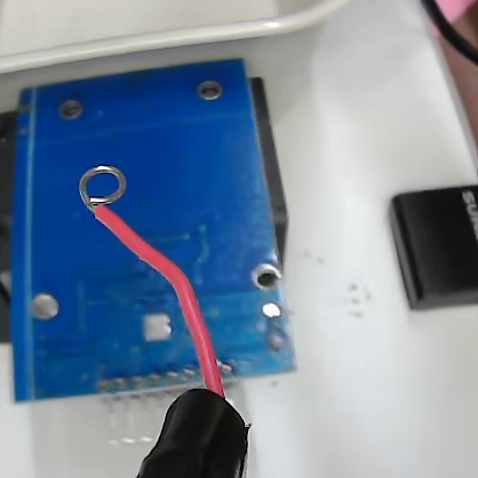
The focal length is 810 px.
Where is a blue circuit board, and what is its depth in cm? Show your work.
Position in the image: (186, 150)
Edge pixels: (12, 249), (271, 213)
Apparent size = √((271 - 12)² + (249 - 213)²) = 261 px
Real size ≈ 8.8 cm
Distance from the camera = focal length × real size / apparent size = 810 × 8.8 / 261 = 27.3 cm
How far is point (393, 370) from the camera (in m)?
0.326
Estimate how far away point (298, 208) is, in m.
0.361
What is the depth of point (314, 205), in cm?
36.2
